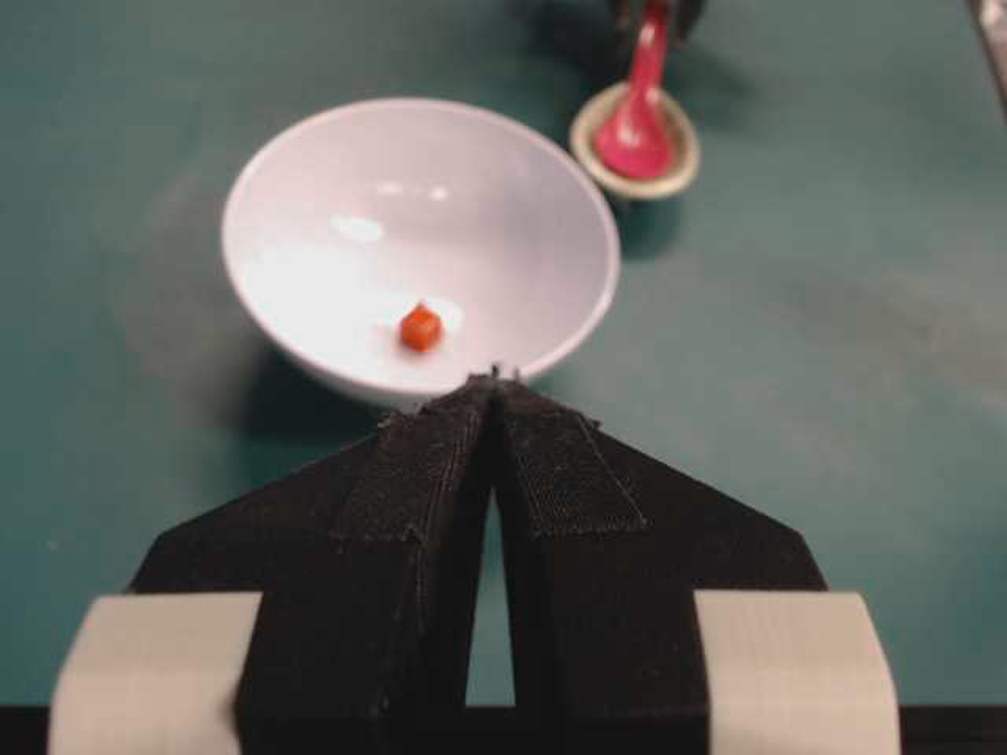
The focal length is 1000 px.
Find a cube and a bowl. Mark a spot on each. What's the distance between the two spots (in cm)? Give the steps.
Cube: pixel (420, 329), depth: about 29.7 cm
Bowl: pixel (285, 206), depth: about 30.0 cm
Difference in the image plane: about 5.5 cm
Depth difference = 30.0 - 29.7 = 0.3 cm
Straight-line distance = sqrt(difference in the image plane^2 + depth difference^2) = sqrt(5.5^2 + 0.3^2) = 5.5 cm
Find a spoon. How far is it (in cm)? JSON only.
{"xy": [638, 118], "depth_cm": 36.2}
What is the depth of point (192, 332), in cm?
30.3
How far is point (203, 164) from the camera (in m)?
0.350
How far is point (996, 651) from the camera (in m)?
0.270
